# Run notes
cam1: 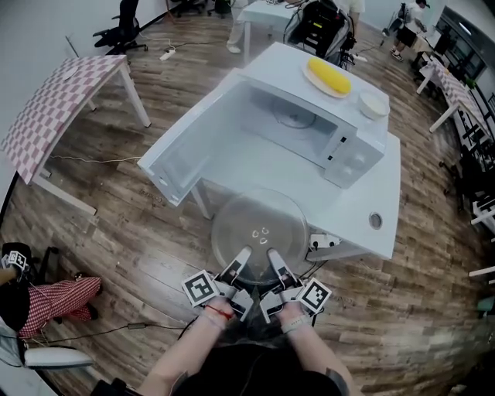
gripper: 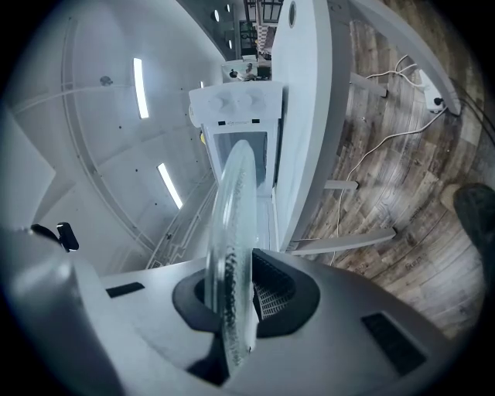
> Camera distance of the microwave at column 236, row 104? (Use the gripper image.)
247 mm or so.
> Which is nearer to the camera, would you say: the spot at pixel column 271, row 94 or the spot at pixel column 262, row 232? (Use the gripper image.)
The spot at pixel column 271, row 94 is nearer.
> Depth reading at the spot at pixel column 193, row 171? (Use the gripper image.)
Somewhere near 4159 mm.
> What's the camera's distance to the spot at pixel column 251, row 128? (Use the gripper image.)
I'd say 320 mm.
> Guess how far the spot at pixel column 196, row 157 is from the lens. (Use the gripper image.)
It's roughly 4273 mm from the lens.
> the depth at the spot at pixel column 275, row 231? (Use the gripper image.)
It's 425 mm away.
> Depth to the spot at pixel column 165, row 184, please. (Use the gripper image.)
Depth: 2303 mm.
